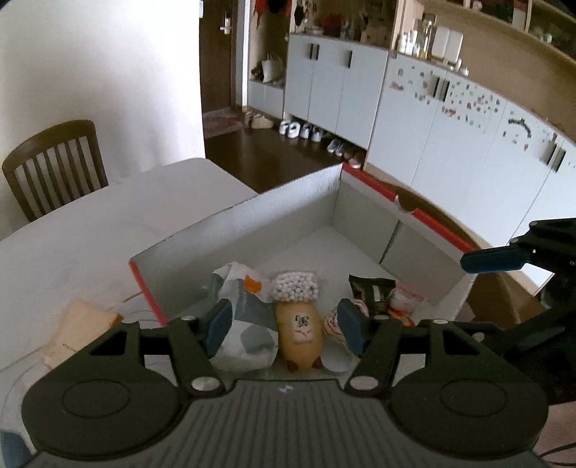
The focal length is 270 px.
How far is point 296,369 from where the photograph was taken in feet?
0.74

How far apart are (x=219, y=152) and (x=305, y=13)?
150.1 centimetres

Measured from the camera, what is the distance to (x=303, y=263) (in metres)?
0.35

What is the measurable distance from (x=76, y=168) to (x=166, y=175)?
71.7 centimetres

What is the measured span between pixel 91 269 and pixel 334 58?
207.7cm

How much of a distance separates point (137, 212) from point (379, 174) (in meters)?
1.84

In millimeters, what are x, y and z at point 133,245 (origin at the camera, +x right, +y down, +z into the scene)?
(-225, 9, 354)

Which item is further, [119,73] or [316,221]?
[119,73]

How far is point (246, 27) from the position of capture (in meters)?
2.08

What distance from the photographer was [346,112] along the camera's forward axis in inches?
73.85

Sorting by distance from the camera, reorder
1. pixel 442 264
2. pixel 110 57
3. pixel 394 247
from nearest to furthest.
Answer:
1. pixel 442 264
2. pixel 394 247
3. pixel 110 57

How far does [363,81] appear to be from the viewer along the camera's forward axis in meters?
1.62

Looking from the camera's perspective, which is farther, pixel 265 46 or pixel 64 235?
pixel 265 46

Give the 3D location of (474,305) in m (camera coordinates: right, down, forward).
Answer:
(0.309, 0.108, 0.355)

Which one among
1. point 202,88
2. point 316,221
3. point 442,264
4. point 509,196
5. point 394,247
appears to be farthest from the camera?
point 202,88

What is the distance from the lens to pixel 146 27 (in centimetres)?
70.2

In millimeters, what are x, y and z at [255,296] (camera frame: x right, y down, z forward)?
(-29, 55, 256)

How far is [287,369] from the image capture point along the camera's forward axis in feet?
0.78

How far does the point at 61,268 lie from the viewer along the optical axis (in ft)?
1.00

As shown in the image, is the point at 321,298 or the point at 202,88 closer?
the point at 321,298

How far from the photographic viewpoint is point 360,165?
6.620ft

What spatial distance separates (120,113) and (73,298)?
0.93m

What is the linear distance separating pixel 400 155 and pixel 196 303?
1.79m
